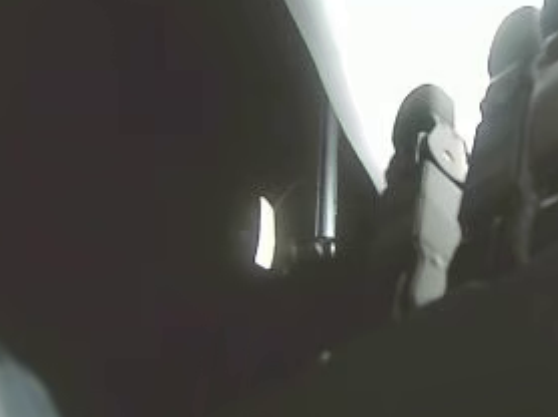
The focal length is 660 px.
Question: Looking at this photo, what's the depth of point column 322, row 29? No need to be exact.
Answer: Roughly 73 centimetres.

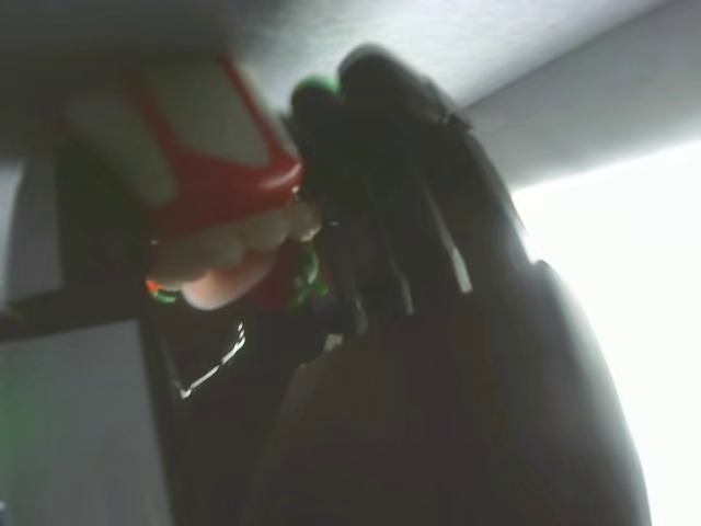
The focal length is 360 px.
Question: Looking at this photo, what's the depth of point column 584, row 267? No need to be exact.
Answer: Roughly 38 centimetres.

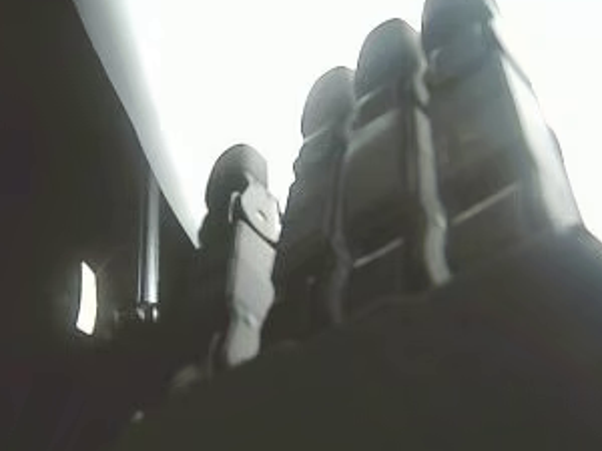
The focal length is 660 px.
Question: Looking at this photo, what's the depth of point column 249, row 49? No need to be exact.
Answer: Roughly 58 centimetres.

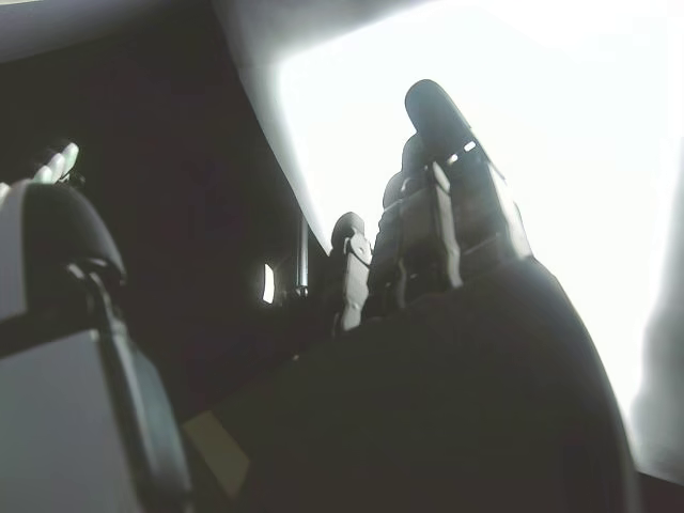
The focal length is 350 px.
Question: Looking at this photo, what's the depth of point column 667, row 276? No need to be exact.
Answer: Roughly 36 centimetres.

